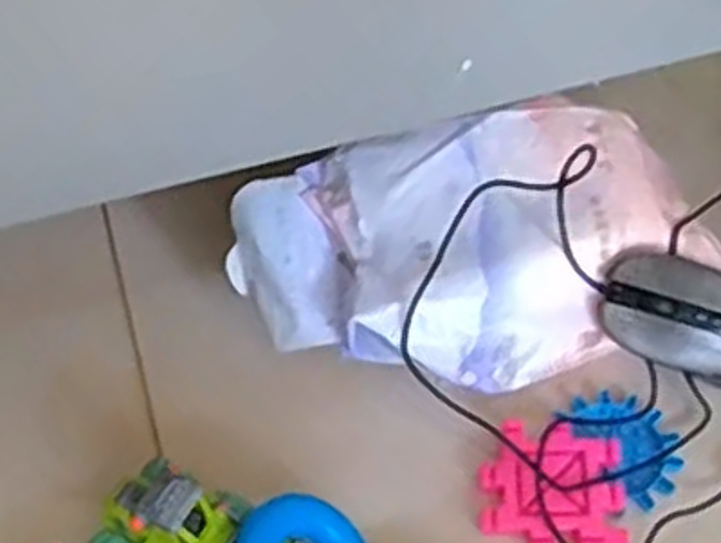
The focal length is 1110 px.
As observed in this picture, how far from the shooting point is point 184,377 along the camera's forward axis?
27.29 inches

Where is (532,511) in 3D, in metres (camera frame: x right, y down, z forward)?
(0.096, 0.134, 0.622)

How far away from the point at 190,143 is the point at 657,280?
0.929 feet

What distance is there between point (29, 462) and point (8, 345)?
88 mm

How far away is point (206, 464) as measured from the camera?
661mm

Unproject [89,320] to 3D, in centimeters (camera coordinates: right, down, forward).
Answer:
(-17.7, 3.2, 71.7)

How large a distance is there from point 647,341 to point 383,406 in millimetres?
160

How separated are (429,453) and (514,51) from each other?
242mm

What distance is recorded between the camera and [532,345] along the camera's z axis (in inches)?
25.28

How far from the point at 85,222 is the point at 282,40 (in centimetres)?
26.7

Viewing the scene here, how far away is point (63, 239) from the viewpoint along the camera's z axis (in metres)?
0.746

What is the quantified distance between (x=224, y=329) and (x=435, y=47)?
10.04 inches

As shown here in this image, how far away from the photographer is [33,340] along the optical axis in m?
0.715

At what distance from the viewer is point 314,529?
59.1cm

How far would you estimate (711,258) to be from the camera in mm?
676

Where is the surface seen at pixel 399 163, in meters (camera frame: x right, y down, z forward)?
(0.023, -0.065, 0.669)

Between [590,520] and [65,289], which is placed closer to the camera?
[590,520]

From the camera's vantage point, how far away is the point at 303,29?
54.2 centimetres

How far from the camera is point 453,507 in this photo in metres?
0.634

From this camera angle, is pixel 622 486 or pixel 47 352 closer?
pixel 622 486
